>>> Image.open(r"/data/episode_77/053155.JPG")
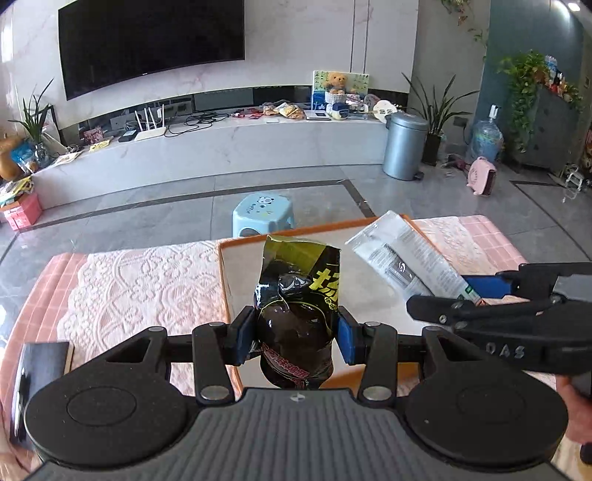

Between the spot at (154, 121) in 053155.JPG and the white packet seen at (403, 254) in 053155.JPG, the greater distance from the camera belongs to the spot at (154, 121) in 053155.JPG.
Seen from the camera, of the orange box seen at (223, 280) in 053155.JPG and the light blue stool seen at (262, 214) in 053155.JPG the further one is the light blue stool.
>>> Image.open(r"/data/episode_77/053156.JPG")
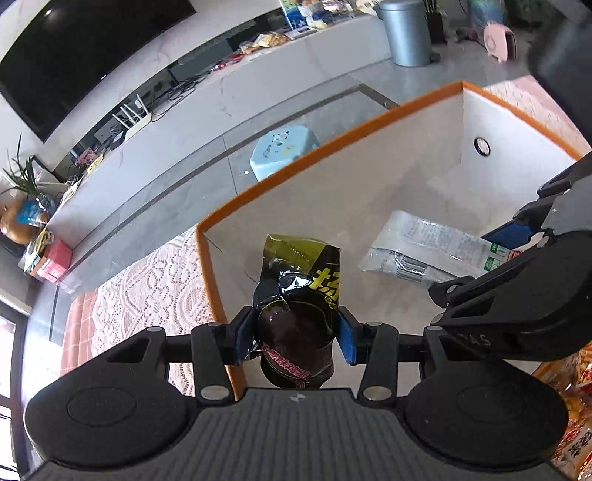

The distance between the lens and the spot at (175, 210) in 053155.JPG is one hundred thirty-two centimetres.
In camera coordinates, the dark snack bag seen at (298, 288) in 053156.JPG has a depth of twelve centimetres.
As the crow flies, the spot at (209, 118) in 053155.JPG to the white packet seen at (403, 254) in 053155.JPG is one hundred seventy-one centimetres.
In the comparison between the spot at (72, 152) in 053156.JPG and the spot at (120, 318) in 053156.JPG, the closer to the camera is the spot at (120, 318) in 053156.JPG.
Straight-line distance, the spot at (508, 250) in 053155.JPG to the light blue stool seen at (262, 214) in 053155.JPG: eighty-three centimetres.
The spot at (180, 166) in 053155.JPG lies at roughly one hundred forty-eight centimetres from the camera.
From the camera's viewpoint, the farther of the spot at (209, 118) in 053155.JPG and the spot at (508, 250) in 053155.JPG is the spot at (209, 118) in 053155.JPG.
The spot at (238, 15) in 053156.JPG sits one hundred nine centimetres from the camera.
